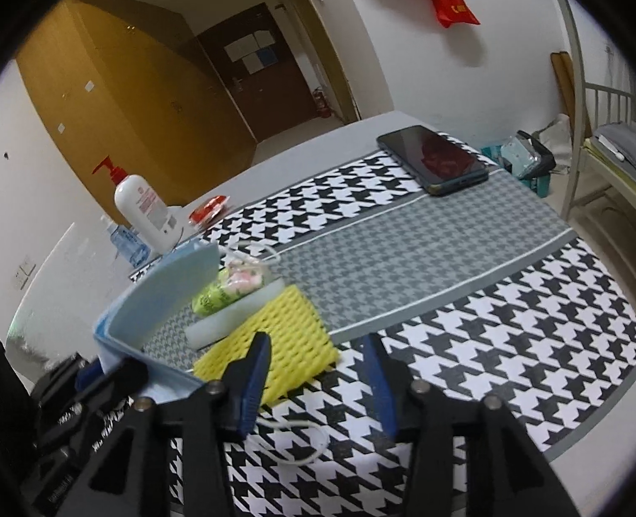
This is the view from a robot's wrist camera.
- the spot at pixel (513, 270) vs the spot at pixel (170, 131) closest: spot at pixel (513, 270)
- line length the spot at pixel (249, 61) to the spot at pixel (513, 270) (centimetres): 388.1
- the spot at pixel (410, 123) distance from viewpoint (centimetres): 36.4
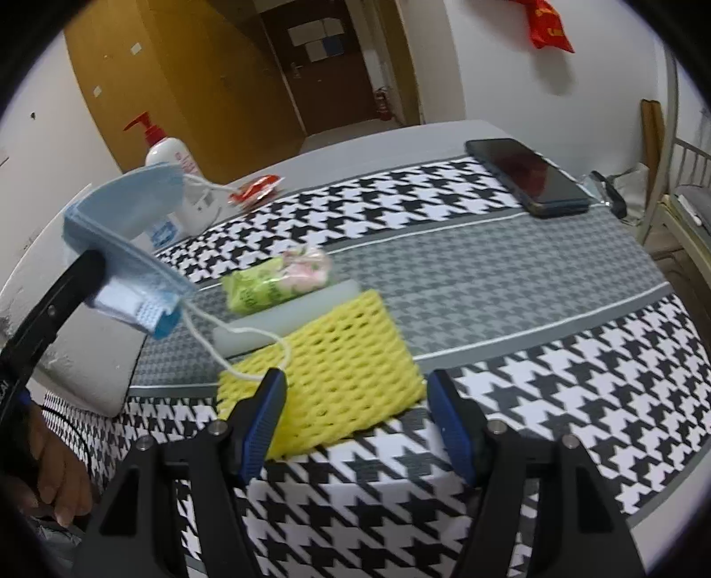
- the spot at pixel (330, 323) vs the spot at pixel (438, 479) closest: spot at pixel (438, 479)
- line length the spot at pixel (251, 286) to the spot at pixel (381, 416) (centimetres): 11.2
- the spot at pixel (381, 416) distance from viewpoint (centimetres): 12.2
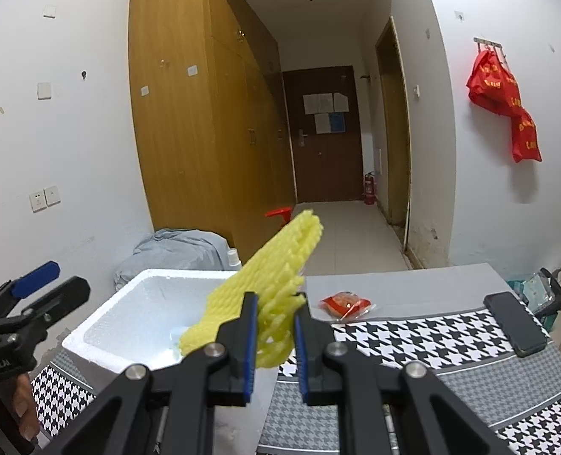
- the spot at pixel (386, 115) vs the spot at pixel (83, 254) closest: spot at pixel (83, 254)
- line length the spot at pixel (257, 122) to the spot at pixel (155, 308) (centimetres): 212.9
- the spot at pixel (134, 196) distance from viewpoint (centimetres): 147.1
